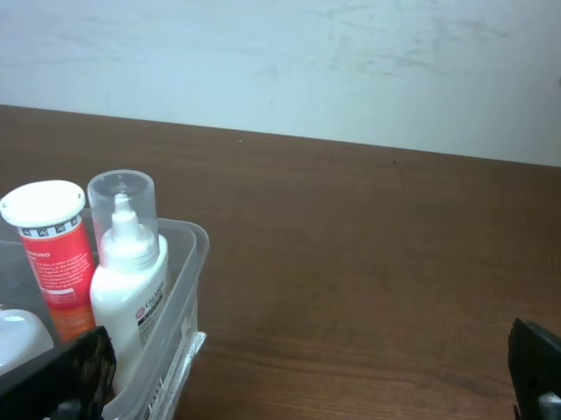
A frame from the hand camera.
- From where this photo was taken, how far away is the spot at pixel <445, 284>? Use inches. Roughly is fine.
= 14
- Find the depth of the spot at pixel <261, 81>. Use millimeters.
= 581
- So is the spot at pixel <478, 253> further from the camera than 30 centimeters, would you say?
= yes
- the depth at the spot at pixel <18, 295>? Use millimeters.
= 300
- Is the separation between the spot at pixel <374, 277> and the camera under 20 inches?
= yes
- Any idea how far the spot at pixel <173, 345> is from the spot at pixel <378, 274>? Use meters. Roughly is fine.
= 0.22
